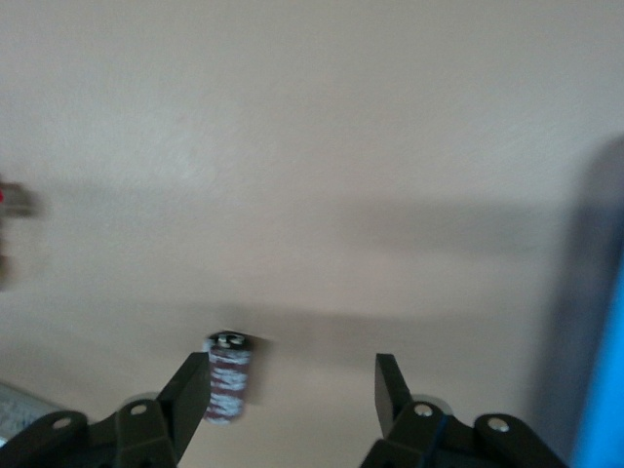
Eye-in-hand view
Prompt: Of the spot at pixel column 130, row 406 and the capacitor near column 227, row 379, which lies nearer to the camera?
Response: the spot at pixel column 130, row 406

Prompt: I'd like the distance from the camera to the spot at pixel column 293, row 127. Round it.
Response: 22 cm

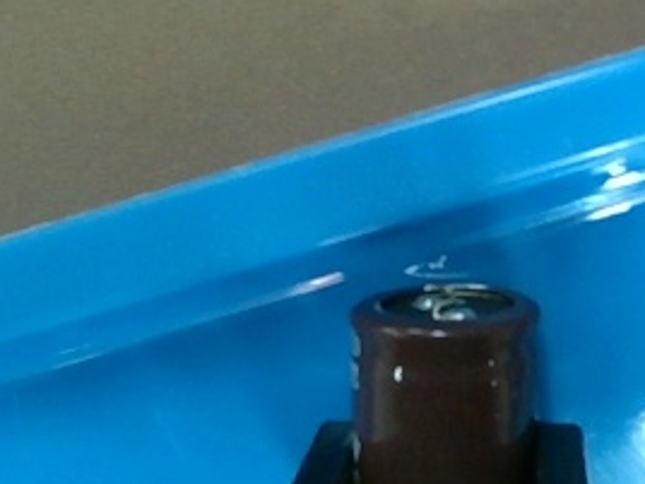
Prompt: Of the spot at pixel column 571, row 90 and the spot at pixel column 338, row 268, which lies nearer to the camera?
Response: the spot at pixel column 571, row 90

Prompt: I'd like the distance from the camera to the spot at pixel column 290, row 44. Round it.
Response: 17 cm

